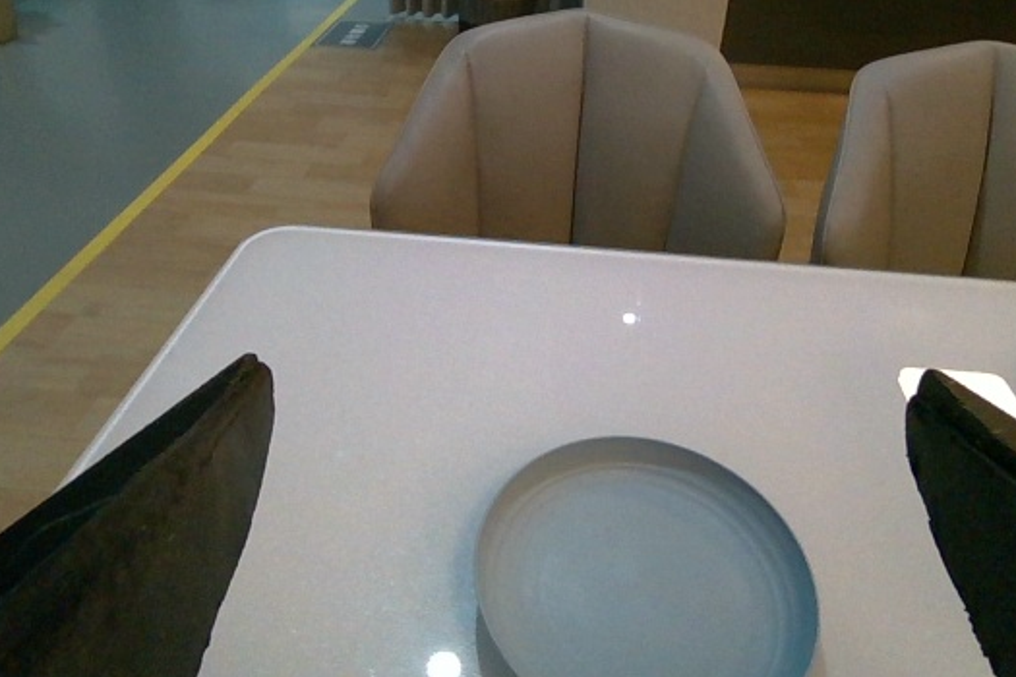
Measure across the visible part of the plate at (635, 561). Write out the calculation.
Real size ~ 19.4 cm
Opposite edges: (477, 558), (804, 558)
Size in pixels = 804 - 477 = 327 px
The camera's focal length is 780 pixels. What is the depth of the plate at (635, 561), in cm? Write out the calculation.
Depth = focal length * real size / size in pixels = 780 * 19.4 / 327 = 46.3 cm
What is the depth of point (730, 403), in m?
0.607
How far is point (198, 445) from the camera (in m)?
0.080
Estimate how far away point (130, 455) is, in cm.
7.8
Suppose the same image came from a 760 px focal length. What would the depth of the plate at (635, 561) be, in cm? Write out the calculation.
Depth = focal length * real size / size in pixels = 760 * 19.4 / 327 = 45.1 cm
